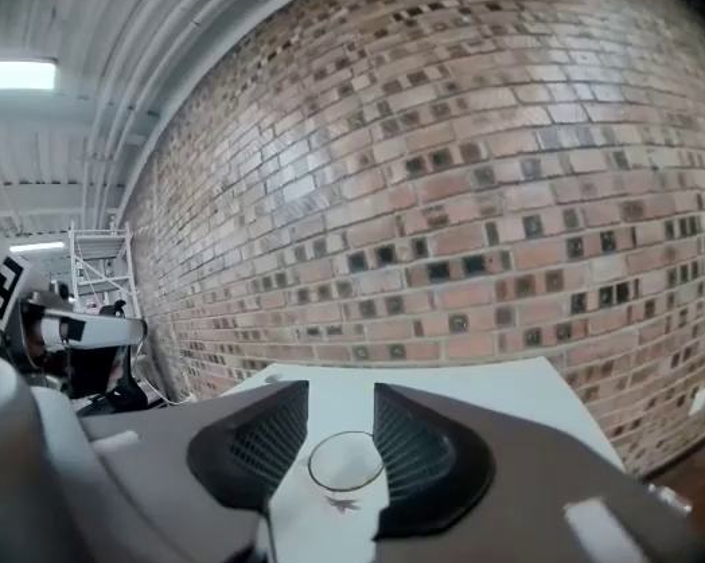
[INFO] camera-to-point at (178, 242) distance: 89.0 centimetres.
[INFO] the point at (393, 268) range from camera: 47.4 centimetres.
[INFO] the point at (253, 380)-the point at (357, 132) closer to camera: The point at (357, 132).
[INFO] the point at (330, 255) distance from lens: 53.7 centimetres.
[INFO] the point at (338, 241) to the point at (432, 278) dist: 25.0 centimetres.
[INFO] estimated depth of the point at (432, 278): 44.2 centimetres.
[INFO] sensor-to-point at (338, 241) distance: 52.1 centimetres.
